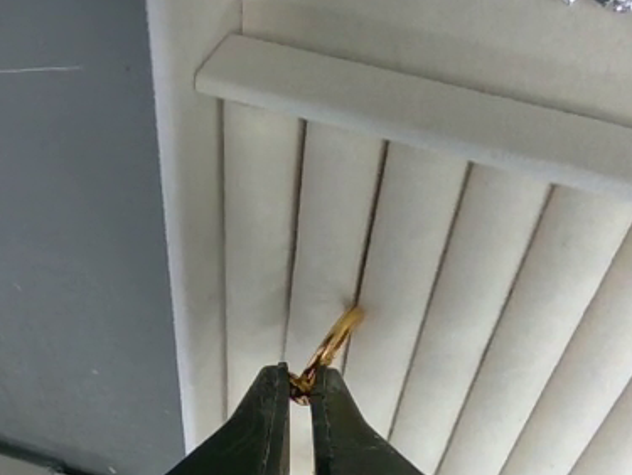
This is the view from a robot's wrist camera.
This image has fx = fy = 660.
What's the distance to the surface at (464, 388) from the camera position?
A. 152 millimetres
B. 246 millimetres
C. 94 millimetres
A

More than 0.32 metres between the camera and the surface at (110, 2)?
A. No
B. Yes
A

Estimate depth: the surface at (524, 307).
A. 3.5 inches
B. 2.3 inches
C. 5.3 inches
C

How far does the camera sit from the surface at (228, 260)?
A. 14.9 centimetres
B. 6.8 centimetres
A

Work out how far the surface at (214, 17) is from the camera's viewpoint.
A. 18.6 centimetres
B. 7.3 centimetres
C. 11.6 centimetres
C

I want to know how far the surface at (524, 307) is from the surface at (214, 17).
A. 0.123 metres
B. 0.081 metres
B

